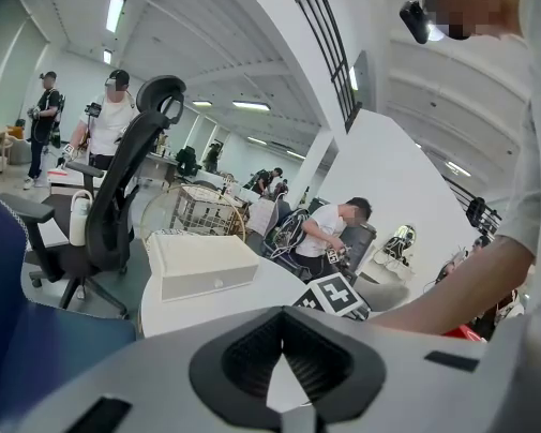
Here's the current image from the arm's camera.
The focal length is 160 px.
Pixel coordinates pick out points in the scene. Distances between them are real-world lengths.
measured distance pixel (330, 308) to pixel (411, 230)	3.75 m
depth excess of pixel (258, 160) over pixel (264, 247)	4.40 m
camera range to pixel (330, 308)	0.19 m
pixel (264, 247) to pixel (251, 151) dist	5.07 m
